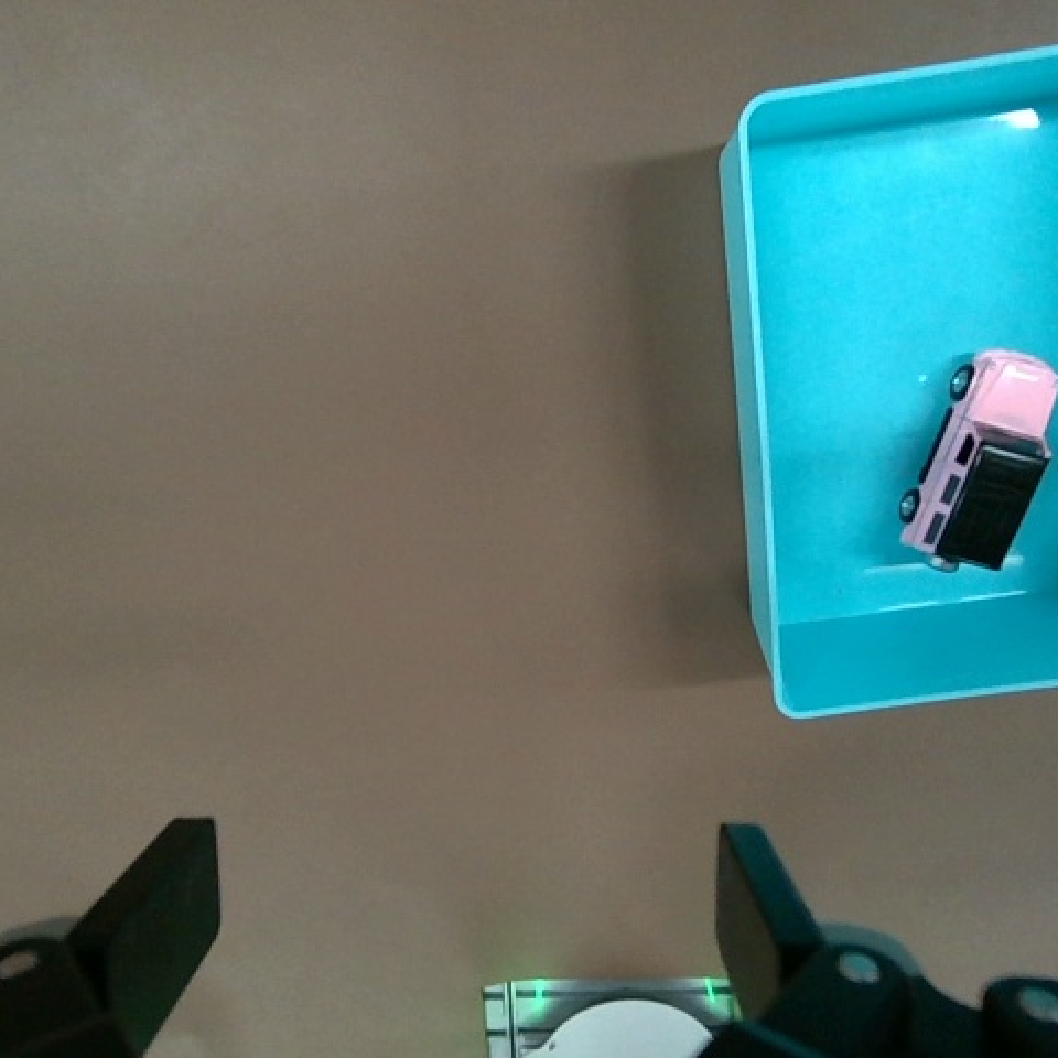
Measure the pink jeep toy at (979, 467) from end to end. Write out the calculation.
True span ≈ 13.2 cm
Opposite edges: (938, 568), (1027, 355)
Span in pixels = √((1027 - 938)² + (568 - 355)²) = 231 px
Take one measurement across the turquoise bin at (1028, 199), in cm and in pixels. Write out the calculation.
True span ≈ 30.7 cm
Opposite edges: (973, 60), (1017, 689)
Span in pixels = √((1017 - 973)² + (689 - 60)²) = 631 px
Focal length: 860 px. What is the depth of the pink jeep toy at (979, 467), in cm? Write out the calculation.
Depth = focal length · true span / span in pixels = 860 · 13.2 / 231 = 49.1 cm
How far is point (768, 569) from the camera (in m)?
0.447
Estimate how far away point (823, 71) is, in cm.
46.1
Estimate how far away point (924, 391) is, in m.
0.513
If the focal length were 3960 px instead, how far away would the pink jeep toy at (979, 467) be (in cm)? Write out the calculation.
Depth = focal length · true span / span in pixels = 3960 · 13.2 / 231 = 226.3 cm
